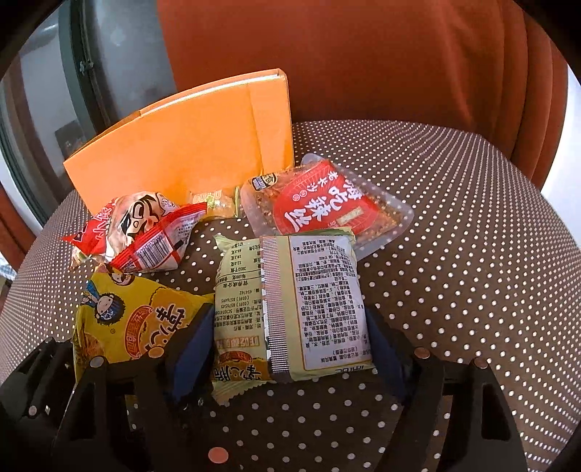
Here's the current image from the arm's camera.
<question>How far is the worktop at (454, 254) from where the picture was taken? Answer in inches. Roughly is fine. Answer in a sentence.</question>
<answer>The worktop at (454, 254) appears at a camera distance of 6 in.</answer>
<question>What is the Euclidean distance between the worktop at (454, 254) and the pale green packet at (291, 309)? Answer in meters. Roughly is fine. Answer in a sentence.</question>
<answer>Measured in 3D, the distance from the worktop at (454, 254) to the pale green packet at (291, 309) is 0.15 m.</answer>
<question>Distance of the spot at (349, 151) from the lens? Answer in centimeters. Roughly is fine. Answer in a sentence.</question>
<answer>Looking through the camera, the spot at (349, 151) is about 30 cm away.</answer>
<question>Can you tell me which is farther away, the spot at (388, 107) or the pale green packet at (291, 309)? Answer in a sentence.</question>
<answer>Measured from the camera, the farther of the spot at (388, 107) and the pale green packet at (291, 309) is the spot at (388, 107).</answer>
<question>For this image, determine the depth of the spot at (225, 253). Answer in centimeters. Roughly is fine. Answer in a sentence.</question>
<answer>Looking through the camera, the spot at (225, 253) is about 14 cm away.</answer>
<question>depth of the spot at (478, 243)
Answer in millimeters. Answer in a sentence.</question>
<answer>The camera sees the spot at (478, 243) at a depth of 161 mm.</answer>
